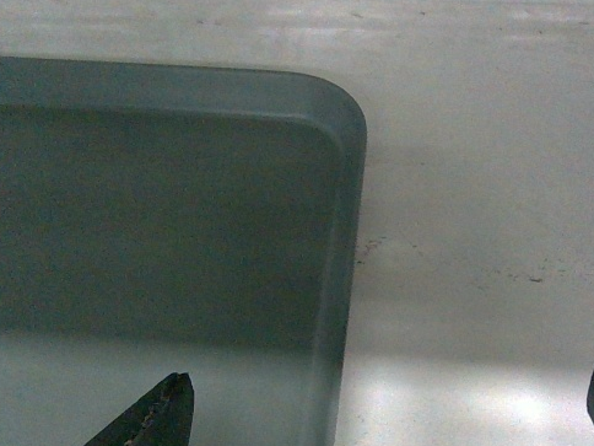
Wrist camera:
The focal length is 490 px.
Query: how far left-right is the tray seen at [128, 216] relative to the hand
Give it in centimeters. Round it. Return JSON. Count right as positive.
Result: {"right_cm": -9}
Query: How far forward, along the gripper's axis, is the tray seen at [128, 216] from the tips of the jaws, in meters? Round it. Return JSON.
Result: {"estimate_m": 0.09}
